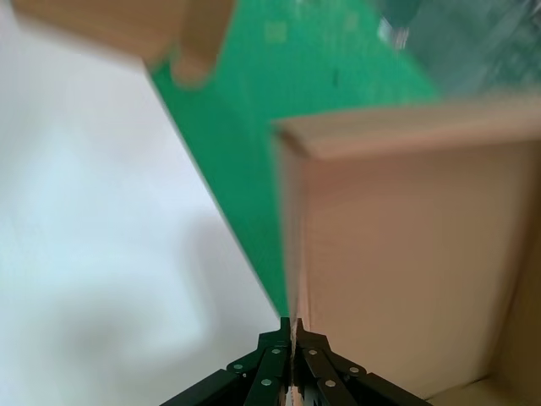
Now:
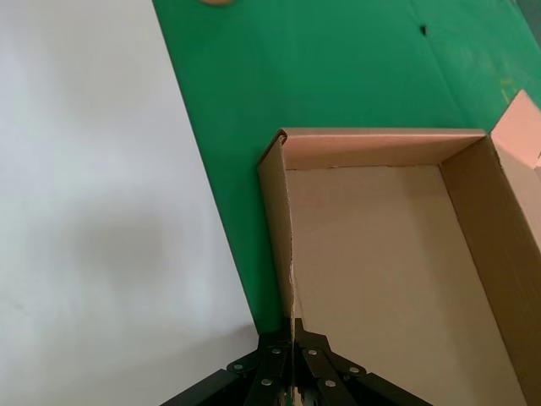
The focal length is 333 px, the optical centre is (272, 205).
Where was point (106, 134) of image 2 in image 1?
[144, 173]
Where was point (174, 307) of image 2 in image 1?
[203, 269]
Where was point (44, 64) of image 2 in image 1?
[101, 138]
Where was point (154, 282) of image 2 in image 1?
[188, 255]
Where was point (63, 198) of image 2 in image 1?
[127, 212]
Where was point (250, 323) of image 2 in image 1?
[252, 276]
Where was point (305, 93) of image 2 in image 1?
[261, 134]
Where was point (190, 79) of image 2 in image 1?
[187, 135]
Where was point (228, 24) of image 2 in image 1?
[203, 99]
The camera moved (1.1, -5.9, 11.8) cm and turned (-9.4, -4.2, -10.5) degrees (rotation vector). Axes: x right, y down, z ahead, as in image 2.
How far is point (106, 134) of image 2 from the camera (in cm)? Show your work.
Match in image 1: (144, 173)
Lens distortion: small
With the camera's turn undone = (144, 173) rotated by (9.4, 4.2, 10.5) degrees = (180, 97)
Shift in x = 180 − 106 = 74 px
Pixels from centre = 180 − 272 = -92 px
Depth = (focal length × move right − pixels from centre × move ahead) / shift = (333 × 1.1 − (-92) × 11.8) / 74 = (366.3 − (-1085.6)) / 74 = 1451.9 / 74 = 19.6 cm
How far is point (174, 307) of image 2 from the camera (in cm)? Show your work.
Match in image 1: (203, 269)
Lens distortion: small
With the camera's turn undone = (203, 269) rotated by (9.4, 4.2, 10.5) degrees = (224, 202)
Shift in y = 202 − 307 = -105 px
Pixels from centre = 202 − 205 = -3 px
Depth = (focal length × move down − pixels from centre × move ahead) / shift = (333 × (-5.9) − (-3) × 11.8) / (-105) = (-1964.7 − (-35.4)) / (-105) = -1929.3 / (-105) = 18.4 cm
